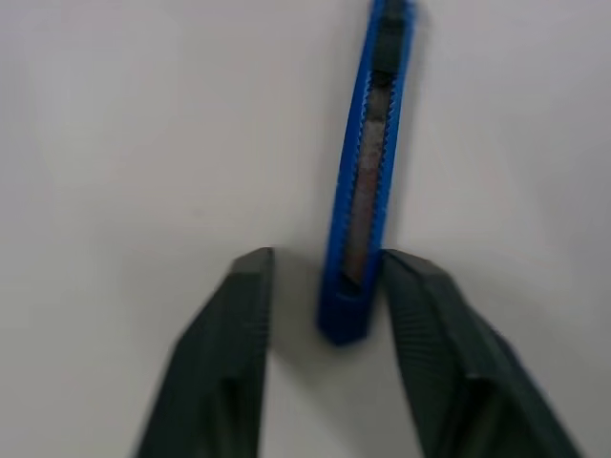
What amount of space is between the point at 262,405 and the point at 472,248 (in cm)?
6.4

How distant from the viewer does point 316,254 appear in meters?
0.100

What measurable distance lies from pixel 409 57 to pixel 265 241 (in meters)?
0.068

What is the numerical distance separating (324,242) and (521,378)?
5.3 centimetres

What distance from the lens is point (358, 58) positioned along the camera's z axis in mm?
112

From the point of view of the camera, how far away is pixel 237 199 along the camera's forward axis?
0.106 meters

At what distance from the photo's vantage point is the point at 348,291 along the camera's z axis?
3.85 inches

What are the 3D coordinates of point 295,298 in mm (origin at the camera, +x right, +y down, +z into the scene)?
(-3, 18, 98)

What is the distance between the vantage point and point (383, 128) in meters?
0.103

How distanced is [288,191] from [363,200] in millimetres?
21

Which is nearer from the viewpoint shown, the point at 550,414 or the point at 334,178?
the point at 550,414

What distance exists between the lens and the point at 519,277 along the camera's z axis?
95 millimetres

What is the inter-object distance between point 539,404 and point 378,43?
9.6cm

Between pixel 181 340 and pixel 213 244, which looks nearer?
pixel 181 340

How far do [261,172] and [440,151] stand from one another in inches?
2.00

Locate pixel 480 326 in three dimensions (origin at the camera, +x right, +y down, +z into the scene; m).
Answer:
(0.032, 0.018, 0.068)

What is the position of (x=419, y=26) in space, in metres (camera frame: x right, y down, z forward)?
(0.035, -0.063, 0.114)

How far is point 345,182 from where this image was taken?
9.9 centimetres

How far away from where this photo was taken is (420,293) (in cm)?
8.0

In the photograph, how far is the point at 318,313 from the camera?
0.096 metres

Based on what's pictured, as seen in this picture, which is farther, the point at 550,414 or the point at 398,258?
the point at 398,258
